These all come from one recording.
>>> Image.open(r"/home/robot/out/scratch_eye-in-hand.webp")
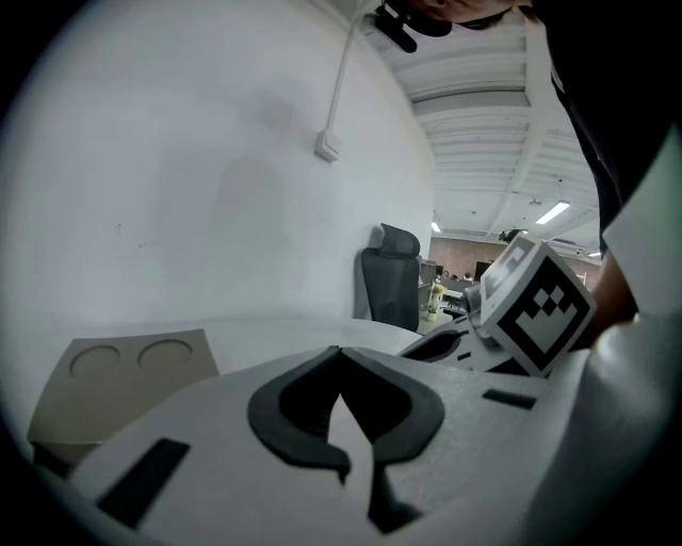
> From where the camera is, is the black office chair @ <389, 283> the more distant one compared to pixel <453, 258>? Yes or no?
no
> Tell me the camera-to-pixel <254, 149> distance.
around 34.7 cm
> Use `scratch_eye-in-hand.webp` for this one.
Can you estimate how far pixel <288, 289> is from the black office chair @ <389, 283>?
around 55.7 cm
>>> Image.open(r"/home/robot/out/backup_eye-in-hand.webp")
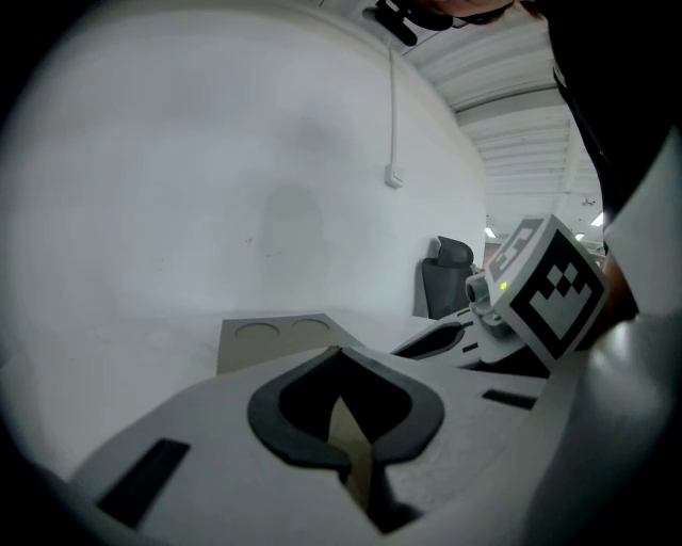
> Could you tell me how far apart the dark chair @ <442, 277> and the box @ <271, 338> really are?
around 94.8 cm
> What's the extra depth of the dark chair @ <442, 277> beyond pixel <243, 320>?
around 56.4 cm
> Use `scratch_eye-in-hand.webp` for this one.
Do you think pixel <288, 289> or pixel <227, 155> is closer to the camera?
pixel <227, 155>
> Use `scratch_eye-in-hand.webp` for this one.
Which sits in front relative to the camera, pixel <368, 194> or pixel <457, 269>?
pixel <368, 194>
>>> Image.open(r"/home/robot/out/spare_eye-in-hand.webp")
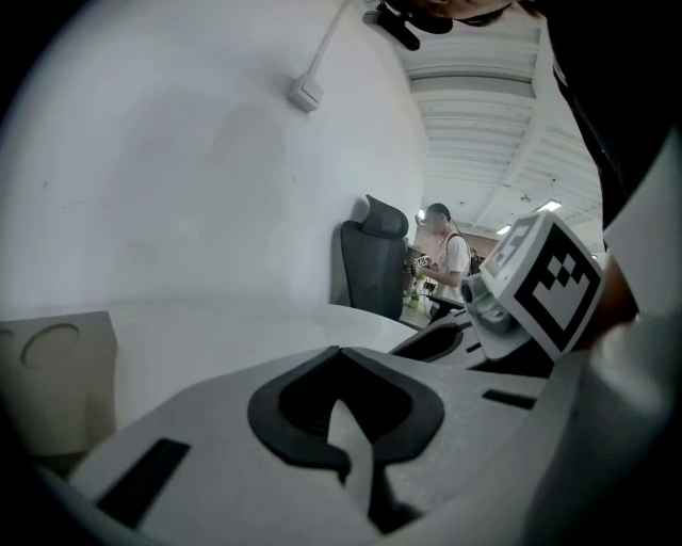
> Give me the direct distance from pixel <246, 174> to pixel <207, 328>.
around 34.7 cm
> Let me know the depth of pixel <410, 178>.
around 138.8 cm
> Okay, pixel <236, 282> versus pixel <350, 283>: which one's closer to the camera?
pixel <236, 282>
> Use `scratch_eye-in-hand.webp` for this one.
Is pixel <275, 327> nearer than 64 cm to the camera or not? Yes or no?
yes
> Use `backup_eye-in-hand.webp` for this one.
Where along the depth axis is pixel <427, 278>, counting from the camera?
around 80.8 cm
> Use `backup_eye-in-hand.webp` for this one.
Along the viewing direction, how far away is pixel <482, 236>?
around 169.7 cm
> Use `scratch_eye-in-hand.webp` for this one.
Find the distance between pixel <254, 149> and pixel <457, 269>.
around 702.0 cm
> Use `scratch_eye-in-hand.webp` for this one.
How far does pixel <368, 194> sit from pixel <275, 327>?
around 73.4 cm
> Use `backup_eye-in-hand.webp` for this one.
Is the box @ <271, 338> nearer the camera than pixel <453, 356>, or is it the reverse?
pixel <453, 356>
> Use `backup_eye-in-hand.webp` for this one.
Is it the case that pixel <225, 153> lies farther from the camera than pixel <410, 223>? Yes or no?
no
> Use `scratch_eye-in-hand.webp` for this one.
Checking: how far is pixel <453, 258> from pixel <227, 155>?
around 711.8 cm
